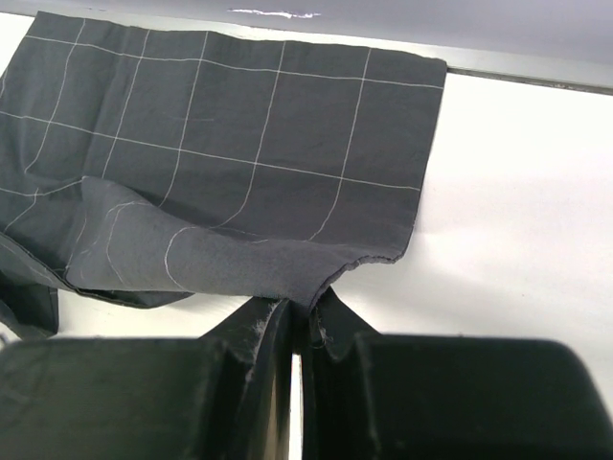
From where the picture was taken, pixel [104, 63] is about 436 mm away.
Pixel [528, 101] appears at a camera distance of 321 mm.
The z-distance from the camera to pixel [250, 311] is 93 mm.
